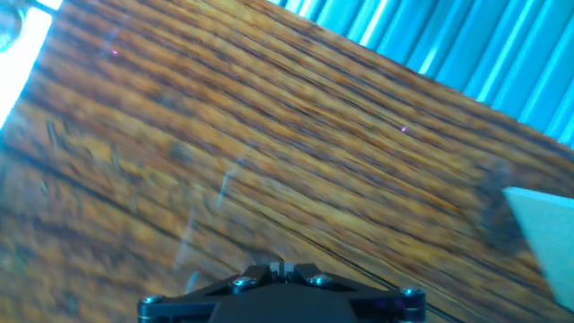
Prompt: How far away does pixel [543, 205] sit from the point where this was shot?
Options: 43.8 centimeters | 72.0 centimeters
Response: 43.8 centimeters

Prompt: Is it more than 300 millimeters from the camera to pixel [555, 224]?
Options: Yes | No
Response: Yes

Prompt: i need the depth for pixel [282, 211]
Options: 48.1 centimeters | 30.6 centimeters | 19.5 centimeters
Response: 48.1 centimeters

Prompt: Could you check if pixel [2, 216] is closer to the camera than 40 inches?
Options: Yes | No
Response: Yes

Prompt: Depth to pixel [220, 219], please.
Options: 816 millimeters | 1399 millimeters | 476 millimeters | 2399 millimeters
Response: 476 millimeters

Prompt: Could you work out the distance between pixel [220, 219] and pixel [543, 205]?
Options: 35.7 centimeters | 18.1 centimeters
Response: 35.7 centimeters

